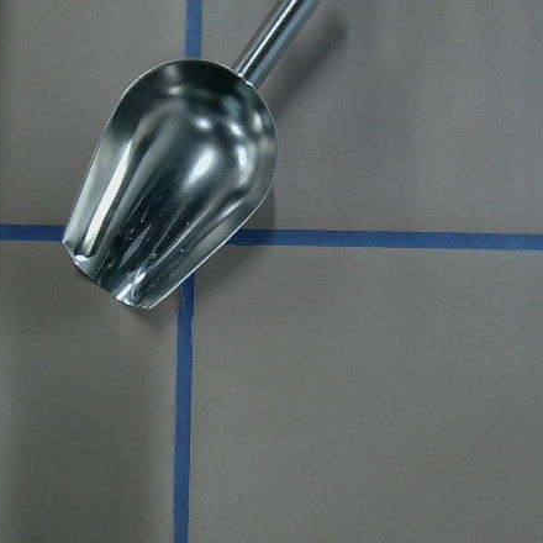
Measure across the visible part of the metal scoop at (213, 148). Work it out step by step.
Real span ≈ 9.5 cm
Endpoints: (113, 111), (272, 171)
Apparent span = sqrt((272 - 113)^2 + (171 - 111)^2) = 170 px
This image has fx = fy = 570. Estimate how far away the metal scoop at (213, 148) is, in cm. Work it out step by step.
Depth = focal length * real span / apparent span = 570 * 9.5 / 170 = 31.9 cm
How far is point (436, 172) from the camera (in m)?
0.348
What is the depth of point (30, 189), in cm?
36.1
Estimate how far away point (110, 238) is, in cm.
34.2
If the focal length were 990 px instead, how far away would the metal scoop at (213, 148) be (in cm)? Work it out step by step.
Depth = focal length * real span / apparent span = 990 * 9.5 / 170 = 55.3 cm
